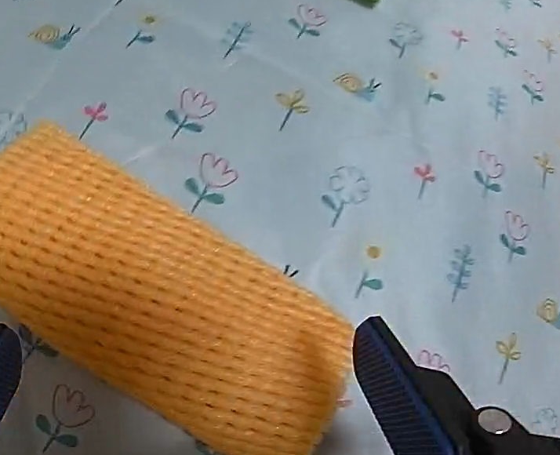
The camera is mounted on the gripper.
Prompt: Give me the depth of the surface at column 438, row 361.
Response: 0.173 m

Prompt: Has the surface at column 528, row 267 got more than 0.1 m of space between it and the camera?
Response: Yes

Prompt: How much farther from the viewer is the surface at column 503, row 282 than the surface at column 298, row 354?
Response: 0.045 m

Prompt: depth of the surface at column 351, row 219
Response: 0.184 m

